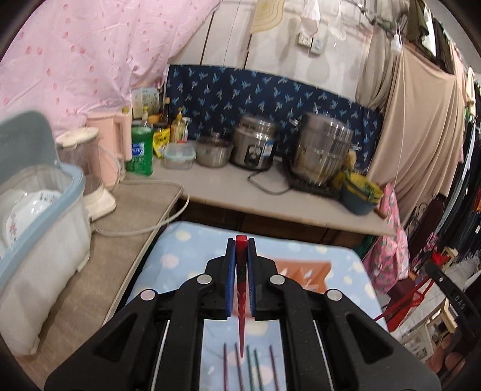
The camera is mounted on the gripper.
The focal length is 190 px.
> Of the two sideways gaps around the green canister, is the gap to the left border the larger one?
no
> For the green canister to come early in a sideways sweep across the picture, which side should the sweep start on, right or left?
left
